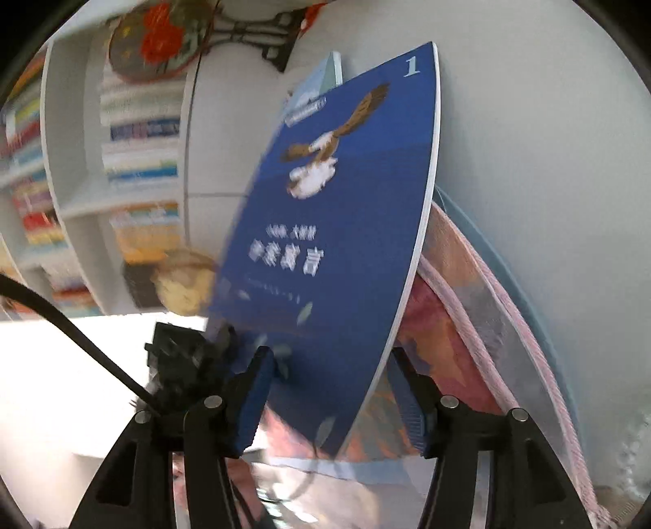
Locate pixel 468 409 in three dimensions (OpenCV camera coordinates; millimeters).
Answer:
(46, 40, 66)

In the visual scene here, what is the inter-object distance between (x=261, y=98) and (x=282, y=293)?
18.83 inches

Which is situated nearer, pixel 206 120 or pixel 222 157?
pixel 206 120

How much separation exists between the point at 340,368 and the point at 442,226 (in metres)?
0.071

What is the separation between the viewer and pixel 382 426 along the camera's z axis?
136 millimetres

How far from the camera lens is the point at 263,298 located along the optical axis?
139 mm

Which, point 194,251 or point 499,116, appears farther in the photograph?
point 194,251

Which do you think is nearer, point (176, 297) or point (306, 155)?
point (306, 155)

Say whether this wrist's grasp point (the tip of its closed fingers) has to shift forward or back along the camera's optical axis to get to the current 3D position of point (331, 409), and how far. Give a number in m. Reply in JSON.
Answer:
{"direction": "back", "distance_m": 0.035}

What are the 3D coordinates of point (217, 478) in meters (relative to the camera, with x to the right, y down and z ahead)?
(-0.028, 0.048, 0.045)

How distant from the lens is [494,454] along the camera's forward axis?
0.174 ft

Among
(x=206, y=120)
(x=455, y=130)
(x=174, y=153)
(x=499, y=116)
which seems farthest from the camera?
(x=174, y=153)

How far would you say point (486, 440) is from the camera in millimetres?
56

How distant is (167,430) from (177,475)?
5.76 inches

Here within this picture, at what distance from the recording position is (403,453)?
118 mm

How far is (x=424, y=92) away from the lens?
86 mm

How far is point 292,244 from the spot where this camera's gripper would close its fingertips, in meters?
0.063

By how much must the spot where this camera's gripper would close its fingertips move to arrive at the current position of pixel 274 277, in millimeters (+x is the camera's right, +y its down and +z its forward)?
(-31, -42, 6)

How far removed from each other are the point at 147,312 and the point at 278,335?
95.4cm

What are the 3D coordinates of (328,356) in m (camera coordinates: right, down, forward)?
(0.000, 0.028, 0.100)

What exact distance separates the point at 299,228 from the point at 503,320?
0.105 meters

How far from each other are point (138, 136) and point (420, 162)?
24.71 inches

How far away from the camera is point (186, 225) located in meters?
0.574

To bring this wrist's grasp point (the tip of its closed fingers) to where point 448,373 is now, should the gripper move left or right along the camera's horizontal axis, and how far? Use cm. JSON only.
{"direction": "right", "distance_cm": 4.9}

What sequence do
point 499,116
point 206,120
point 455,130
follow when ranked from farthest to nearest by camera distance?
point 206,120, point 455,130, point 499,116

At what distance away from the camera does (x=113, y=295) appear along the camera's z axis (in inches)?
26.66

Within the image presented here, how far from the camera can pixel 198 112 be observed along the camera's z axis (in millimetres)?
362
